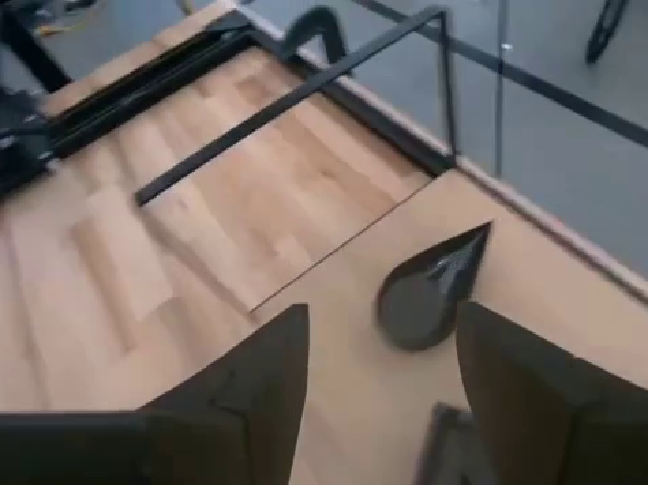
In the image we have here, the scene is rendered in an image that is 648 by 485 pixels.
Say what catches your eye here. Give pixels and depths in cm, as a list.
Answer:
- black teardrop [430, 292]: 27.7 cm

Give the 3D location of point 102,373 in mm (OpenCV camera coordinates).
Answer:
(-189, 113, 386)

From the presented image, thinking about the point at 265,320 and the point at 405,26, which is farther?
the point at 265,320

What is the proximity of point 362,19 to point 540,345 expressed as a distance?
7.875 feet

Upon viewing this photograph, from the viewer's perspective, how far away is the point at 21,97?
0.615 m

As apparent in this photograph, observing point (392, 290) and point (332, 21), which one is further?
point (332, 21)

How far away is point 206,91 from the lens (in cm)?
59.9

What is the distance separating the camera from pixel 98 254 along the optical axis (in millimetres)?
472

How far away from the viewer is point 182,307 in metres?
0.405

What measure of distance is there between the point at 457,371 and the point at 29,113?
629 millimetres

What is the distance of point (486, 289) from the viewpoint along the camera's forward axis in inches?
11.35

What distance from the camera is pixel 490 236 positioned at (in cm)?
31.0

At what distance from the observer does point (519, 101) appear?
1590mm

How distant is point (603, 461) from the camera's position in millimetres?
54

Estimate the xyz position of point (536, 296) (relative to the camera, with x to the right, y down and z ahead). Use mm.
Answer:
(136, 35, 276)

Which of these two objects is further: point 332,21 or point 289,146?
point 332,21

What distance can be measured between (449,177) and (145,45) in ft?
1.924

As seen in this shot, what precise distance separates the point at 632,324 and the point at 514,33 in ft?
6.296
